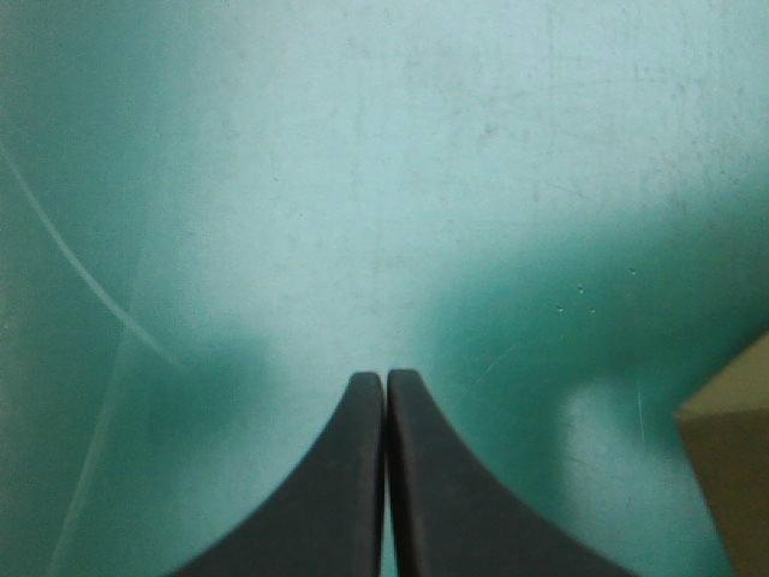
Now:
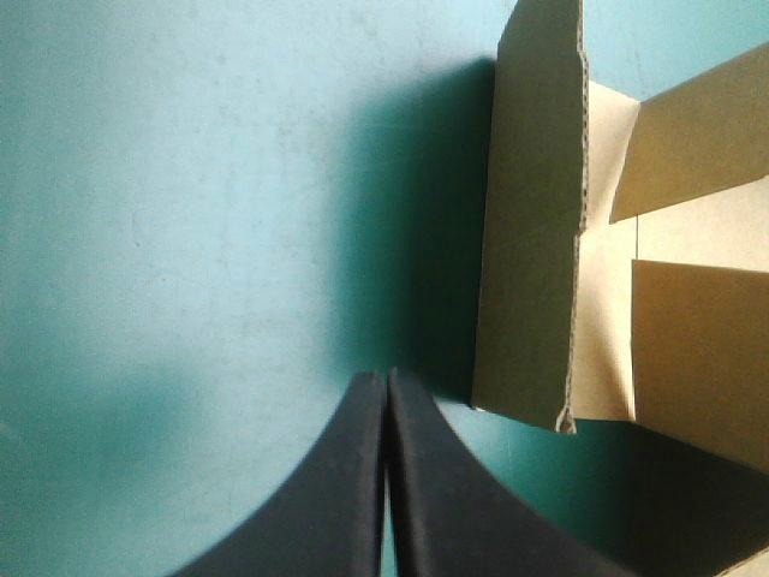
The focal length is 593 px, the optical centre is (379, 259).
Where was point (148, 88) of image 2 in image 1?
[281, 21]
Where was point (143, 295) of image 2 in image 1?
[282, 228]
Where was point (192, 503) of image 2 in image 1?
hidden
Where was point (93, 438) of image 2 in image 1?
[241, 362]
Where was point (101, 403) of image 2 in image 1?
[248, 330]
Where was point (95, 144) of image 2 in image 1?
[234, 79]
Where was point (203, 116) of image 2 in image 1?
[334, 49]
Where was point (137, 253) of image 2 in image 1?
[275, 187]
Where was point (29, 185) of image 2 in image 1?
[177, 120]
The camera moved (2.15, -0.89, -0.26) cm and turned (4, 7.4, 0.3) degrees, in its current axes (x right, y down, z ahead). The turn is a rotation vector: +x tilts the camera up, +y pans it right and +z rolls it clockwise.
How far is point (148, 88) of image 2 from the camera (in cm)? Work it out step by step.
In image 1: (281, 21)
Lens distortion: small
Corrected for the turn = (281, 21) rotated by (-4, -7.4, -0.3) degrees = (203, 62)
Parallax in x = 203 - 148 = 55 px
Pixels from centre = 203 - 379 = -176 px
Depth = (focal length * move right - pixels from centre * move ahead) / parallax = (593 * 2.15 - (-176) * (-0.26)) / 55 = (1274.95 - 45.76) / 55 = 1229.19 / 55 = 22.3 cm
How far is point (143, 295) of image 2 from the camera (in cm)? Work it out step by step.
In image 1: (282, 228)
Lens distortion: small
Corrected for the turn = (282, 228) rotated by (-4, -7.4, -0.3) degrees = (201, 270)
Parallax in x = 201 - 143 = 58 px
Pixels from centre = 201 - 379 = -178 px
Depth = (focal length * move right - pixels from centre * move ahead) / parallax = (593 * 2.15 - (-178) * (-0.26)) / 58 = (1274.95 - 46.28) / 58 = 1228.67 / 58 = 21.2 cm
